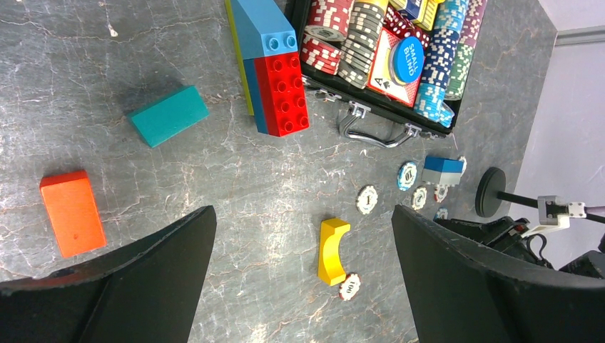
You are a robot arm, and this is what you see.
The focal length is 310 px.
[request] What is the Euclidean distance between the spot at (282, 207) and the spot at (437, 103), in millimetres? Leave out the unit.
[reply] 235
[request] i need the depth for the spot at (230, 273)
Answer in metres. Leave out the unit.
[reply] 0.311
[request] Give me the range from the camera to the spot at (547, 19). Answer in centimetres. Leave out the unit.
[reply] 67.2
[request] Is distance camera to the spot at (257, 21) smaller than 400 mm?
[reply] yes
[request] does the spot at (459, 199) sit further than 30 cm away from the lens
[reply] yes
